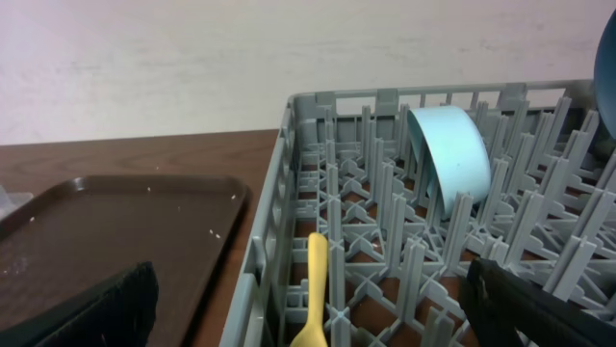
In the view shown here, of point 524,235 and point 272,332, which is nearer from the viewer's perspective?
point 272,332

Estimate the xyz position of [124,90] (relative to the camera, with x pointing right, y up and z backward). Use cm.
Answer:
(-34.0, 15.5, -58.6)

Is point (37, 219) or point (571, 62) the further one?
point (571, 62)

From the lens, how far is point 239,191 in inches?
17.12

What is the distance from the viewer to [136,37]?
0.538m

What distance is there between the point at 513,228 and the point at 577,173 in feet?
0.699

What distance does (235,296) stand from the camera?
174 millimetres

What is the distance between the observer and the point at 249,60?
55.2 cm

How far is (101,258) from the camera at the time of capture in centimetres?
34.0

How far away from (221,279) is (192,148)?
322 millimetres

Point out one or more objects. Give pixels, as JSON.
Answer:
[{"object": "dark-blue bowl", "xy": [607, 58]}]

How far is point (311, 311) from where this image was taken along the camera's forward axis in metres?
0.244

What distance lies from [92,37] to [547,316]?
0.689 metres

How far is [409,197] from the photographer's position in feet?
1.263

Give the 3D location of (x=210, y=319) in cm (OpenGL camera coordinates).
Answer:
(-8.3, -12.9, -27.3)

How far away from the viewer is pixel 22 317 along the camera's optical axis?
282 millimetres

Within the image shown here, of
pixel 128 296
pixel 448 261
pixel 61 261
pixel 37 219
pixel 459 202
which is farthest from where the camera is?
pixel 37 219

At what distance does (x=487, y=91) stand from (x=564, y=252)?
33.7cm
